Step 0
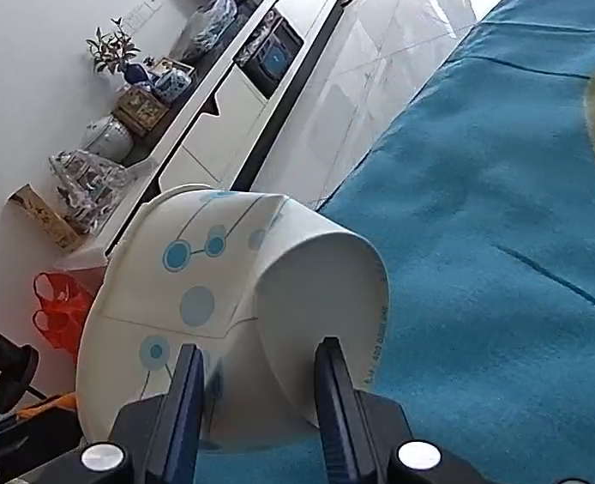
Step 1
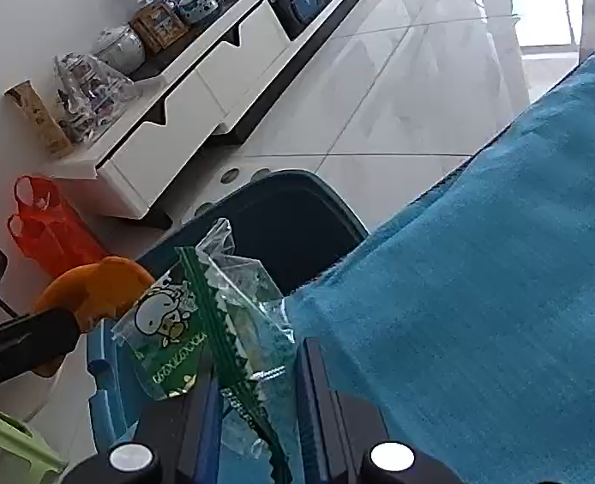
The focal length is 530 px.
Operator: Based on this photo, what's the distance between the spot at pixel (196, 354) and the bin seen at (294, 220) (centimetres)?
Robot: roughly 26.1 centimetres
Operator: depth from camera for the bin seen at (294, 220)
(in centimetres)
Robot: roughly 38.5 centimetres
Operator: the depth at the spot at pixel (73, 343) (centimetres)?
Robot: roughly 19.0 centimetres
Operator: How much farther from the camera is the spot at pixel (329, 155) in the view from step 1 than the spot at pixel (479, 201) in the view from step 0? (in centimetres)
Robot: 140.7 centimetres
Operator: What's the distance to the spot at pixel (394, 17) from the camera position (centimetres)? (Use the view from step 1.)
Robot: roughly 213.7 centimetres
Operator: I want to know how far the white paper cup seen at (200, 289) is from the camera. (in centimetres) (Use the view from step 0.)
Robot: roughly 13.4 centimetres
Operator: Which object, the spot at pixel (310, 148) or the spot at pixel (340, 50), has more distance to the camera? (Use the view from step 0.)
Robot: the spot at pixel (340, 50)
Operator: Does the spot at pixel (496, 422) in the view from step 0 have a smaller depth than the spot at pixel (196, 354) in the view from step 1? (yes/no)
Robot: no
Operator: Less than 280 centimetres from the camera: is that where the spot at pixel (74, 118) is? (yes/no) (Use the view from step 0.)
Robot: yes
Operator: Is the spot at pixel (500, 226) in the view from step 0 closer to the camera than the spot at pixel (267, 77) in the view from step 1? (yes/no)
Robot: yes
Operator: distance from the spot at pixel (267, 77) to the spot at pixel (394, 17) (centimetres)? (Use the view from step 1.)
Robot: roughly 67.4 centimetres
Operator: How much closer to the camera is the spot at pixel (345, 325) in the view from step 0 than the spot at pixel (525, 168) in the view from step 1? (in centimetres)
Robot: 7.3 centimetres
